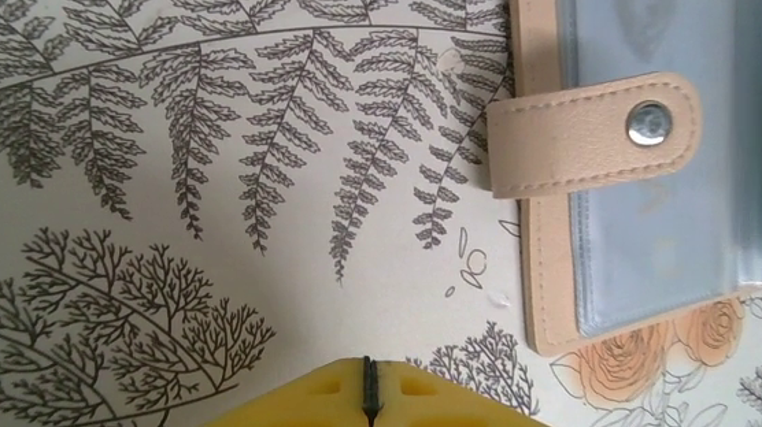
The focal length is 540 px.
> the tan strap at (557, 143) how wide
2.1 cm
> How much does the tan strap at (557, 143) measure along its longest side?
4.4 cm
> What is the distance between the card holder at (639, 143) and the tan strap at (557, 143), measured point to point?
1.7 cm
